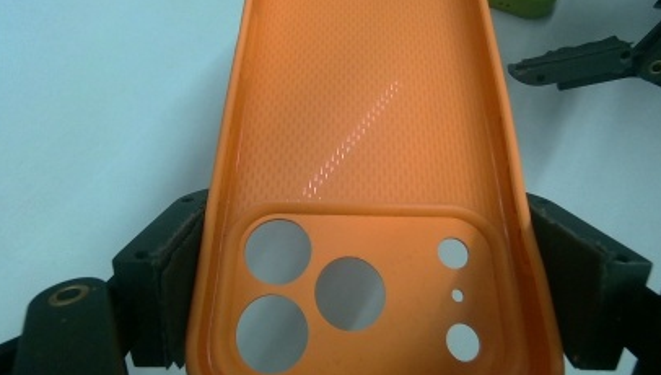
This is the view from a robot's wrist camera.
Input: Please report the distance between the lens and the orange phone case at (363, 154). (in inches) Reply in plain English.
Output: In this image, the depth of the orange phone case at (363, 154) is roughly 4 in.
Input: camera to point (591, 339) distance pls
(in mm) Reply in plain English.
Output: Point (591, 339) is at a depth of 65 mm.
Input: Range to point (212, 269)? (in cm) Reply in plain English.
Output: The camera sees point (212, 269) at a depth of 8 cm.
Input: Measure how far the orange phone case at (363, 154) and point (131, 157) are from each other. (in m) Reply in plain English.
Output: The Euclidean distance from the orange phone case at (363, 154) to point (131, 157) measures 0.14 m.
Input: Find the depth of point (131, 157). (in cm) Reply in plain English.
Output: Point (131, 157) sits 18 cm from the camera.
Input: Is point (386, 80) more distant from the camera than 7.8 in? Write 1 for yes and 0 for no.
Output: 0
